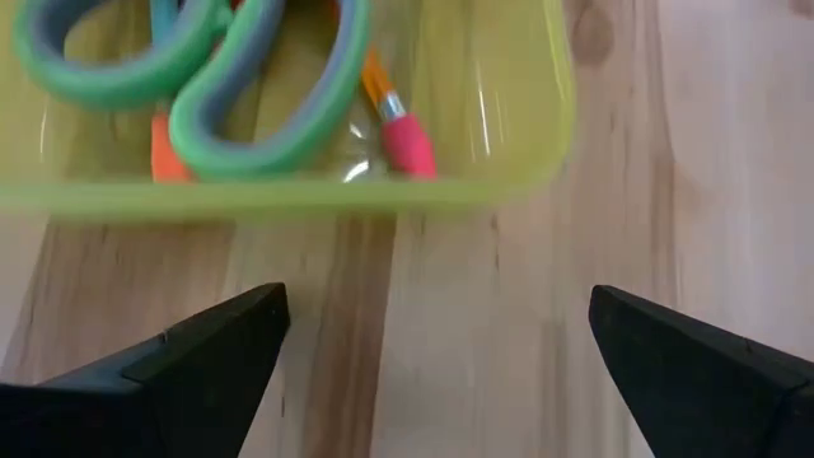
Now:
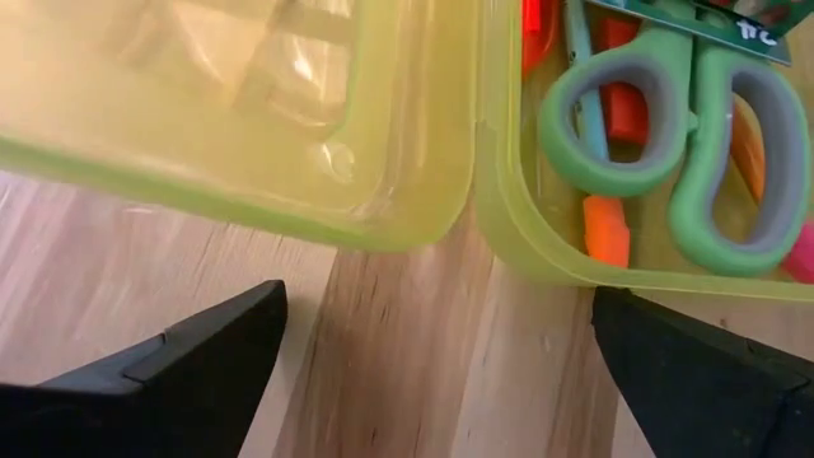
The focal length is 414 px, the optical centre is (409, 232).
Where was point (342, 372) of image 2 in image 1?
[65, 322]
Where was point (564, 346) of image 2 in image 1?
[324, 262]
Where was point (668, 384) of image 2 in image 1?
on the gripper
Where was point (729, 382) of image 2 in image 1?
on the gripper
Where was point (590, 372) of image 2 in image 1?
[354, 284]
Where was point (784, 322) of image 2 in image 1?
[553, 211]
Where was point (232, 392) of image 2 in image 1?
on the gripper
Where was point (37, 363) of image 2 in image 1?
out of view
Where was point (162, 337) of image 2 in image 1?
on the gripper
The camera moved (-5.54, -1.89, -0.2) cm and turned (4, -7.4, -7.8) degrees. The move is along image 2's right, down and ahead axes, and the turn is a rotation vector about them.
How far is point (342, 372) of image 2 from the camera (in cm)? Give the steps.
Match in image 1: (65, 322)
Lens distortion: small
Without the rotation = (65, 322) rotated by (-4, 7.4, 7.8) degrees = (133, 302)
Disparity in x = 133 - 342 = -209 px
Pixels from centre = 133 - 409 = -276 px
Depth = (focal length · move right - pixels from centre · move ahead) / disparity = (414 · (-5.54) - (-276) · (-0.2)) / (-209) = (-2293.56 - 55.2) / (-209) = -2348.76 / (-209) = 11.2 cm
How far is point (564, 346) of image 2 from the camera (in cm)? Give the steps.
Match in image 1: (324, 262)
Lens distortion: small
Without the rotation = (324, 262) rotated by (-4, 7.4, 7.8) degrees = (373, 282)
Disparity in x = 373 - 564 = -191 px
Pixels from centre = 373 - 409 = -36 px
Depth = (focal length · move right - pixels from centre · move ahead) / disparity = (414 · (-5.54) - (-36) · (-0.2)) / (-191) = (-2293.56 - 7.2) / (-191) = -2300.76 / (-191) = 12.0 cm
